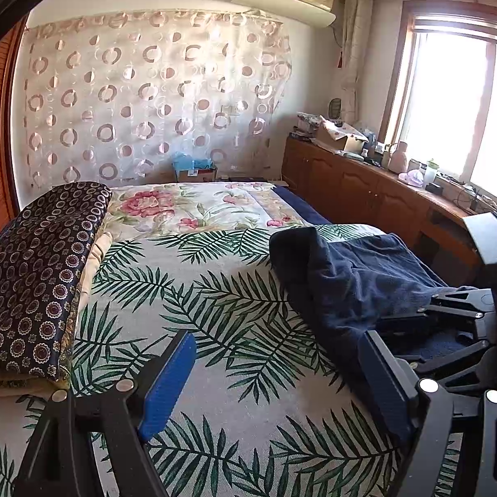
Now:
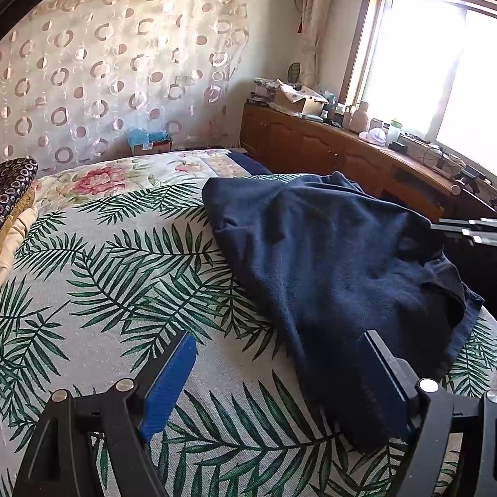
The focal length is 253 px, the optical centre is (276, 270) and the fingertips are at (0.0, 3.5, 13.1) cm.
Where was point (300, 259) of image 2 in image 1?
[363, 314]
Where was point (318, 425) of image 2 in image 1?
[383, 441]
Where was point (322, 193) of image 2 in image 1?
[380, 256]
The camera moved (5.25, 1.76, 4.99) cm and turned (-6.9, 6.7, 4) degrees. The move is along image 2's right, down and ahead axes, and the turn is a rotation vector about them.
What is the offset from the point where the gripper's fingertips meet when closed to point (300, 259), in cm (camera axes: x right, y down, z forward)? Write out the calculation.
Same point in image 1: (363, 314)
Lens distortion: too large to triangulate
Estimated depth ≈ 23.8 cm
Right of the camera = (x − centre x) × depth / focal length = (300 − 276) × 23.8 / 253 = 2.3 cm
Down from the camera = (y − centre y) × depth / focal length = (259 − 270) × 23.8 / 253 = -1.0 cm
From the fingertips = (right, down, depth) − fingertips = (2.3, -1.0, 23.8) − (0.0, 3.5, 13.1) = (2.3, -4.5, 10.7) cm
If I closed now, would that point be between the fingertips? no
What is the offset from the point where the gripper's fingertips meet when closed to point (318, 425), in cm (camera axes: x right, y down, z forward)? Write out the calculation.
Same point in image 1: (383, 441)
Lens distortion: too large to triangulate
Estimated depth ≈ 13.9 cm
Right of the camera ≈ 2.7 cm
Down from the camera ≈ 10.0 cm
From the fingertips = (right, down, depth) − fingertips = (2.7, 10.0, 13.9) − (0.0, 3.5, 13.1) = (2.7, 6.5, 0.8) cm
If I closed now, would that point be between the fingertips? no
